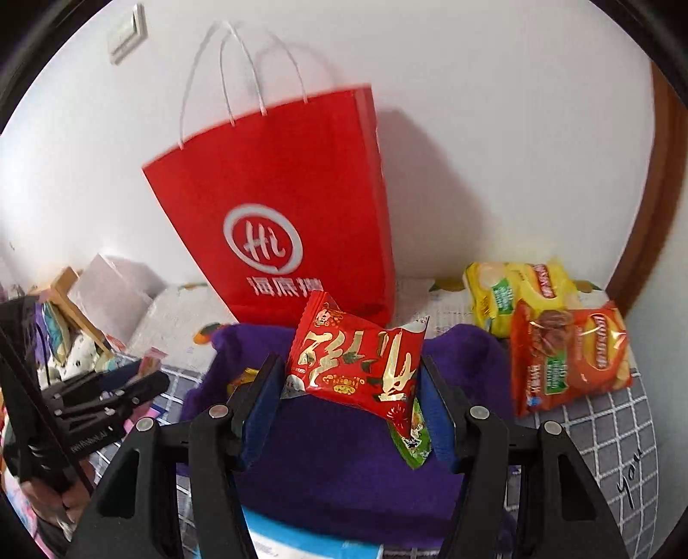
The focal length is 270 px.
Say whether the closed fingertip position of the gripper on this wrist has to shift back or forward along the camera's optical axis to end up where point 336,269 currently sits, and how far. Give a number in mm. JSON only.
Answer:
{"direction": "forward", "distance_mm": 127}

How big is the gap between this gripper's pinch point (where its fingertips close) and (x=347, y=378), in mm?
35

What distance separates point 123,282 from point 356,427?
0.565m

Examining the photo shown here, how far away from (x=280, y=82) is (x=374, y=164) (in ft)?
0.544

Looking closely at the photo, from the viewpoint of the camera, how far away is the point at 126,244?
0.435m

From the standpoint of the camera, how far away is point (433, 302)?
0.356m

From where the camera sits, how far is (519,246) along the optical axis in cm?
33.5

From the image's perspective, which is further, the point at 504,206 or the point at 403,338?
the point at 504,206

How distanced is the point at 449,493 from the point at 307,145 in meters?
0.317

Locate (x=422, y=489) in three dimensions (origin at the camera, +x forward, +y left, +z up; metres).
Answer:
(0.190, -0.069, -0.183)

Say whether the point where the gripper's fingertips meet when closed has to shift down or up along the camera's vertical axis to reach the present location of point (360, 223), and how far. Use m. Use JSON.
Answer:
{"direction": "up", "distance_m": 0.094}

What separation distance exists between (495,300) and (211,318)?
42.6 centimetres

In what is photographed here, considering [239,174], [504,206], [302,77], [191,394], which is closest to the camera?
[239,174]

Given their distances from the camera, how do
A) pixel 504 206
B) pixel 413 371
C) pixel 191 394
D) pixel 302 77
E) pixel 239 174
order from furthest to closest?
pixel 504 206, pixel 191 394, pixel 302 77, pixel 239 174, pixel 413 371

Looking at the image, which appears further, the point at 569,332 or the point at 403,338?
the point at 569,332

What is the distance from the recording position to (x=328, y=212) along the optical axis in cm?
21.0

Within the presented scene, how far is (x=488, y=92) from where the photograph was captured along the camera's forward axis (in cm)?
20.0

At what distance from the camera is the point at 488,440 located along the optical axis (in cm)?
5.7

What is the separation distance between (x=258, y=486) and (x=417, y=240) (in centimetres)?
36.7

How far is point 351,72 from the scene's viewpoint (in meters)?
0.212

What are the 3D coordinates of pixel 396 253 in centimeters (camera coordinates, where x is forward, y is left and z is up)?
(37.9, -7.0, 5.7)

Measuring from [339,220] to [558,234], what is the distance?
0.344m

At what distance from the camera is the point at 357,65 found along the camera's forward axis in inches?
8.08

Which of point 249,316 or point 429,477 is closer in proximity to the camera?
point 429,477

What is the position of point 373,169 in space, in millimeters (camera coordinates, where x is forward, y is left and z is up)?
(193, -19, 97)

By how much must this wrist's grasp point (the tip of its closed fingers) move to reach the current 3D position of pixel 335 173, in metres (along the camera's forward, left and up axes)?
(0.055, 0.011, 0.125)

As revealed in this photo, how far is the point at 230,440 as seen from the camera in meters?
0.061
